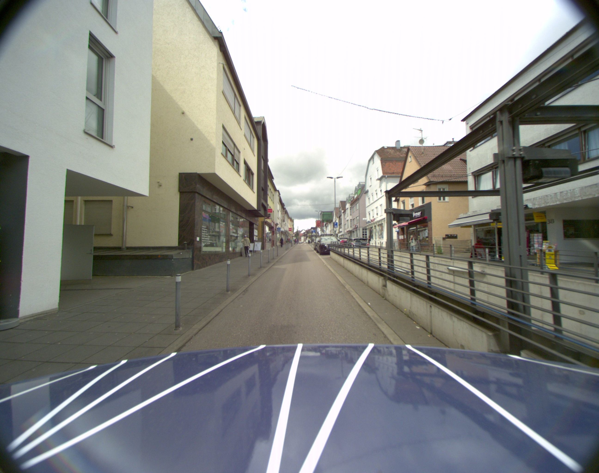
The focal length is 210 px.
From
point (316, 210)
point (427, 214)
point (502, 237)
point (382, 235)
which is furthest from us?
point (316, 210)

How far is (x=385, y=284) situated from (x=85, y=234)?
30.6 ft

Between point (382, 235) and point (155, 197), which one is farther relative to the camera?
point (382, 235)

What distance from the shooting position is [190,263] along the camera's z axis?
9176 mm

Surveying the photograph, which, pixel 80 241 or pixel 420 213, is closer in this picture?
pixel 80 241

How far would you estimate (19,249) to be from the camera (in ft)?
12.0

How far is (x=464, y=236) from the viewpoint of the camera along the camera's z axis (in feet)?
63.9

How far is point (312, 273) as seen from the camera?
9.75 metres

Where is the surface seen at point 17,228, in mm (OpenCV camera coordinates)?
(-4877, -184, 3626)

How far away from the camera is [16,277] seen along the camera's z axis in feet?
11.9

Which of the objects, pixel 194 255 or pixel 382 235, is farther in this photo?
pixel 382 235

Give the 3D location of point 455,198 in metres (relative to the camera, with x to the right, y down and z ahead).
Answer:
(3.62, -0.95, 4.91)

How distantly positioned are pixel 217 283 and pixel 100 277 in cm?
439

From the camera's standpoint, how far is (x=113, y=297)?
18.9 ft

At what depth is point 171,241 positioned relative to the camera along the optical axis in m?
9.32

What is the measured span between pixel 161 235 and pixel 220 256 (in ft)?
11.8

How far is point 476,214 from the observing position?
13687mm

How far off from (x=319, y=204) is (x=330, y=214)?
12415 millimetres

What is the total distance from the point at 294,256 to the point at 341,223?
172 feet

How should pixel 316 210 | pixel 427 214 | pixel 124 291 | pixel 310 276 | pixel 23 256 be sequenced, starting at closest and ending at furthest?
1. pixel 23 256
2. pixel 124 291
3. pixel 310 276
4. pixel 427 214
5. pixel 316 210

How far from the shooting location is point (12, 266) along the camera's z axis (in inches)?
141

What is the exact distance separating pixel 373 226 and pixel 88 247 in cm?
3529

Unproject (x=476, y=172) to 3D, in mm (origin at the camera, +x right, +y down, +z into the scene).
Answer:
(12419, -4697, 14871)
